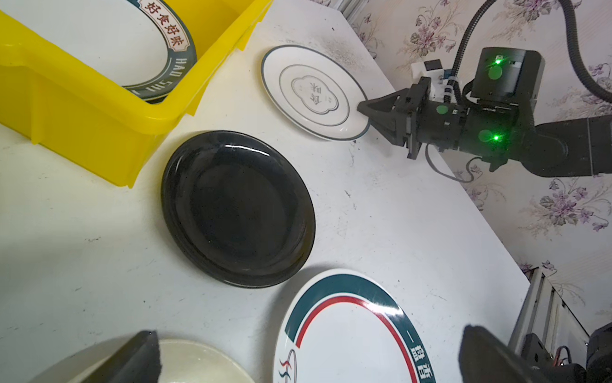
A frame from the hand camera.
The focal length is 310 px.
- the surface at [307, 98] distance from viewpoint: 0.467 metres
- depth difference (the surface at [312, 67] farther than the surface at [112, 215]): 0.285 metres
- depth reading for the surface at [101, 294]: 0.212 metres
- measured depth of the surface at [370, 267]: 0.370 metres
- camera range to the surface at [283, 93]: 0.437 metres
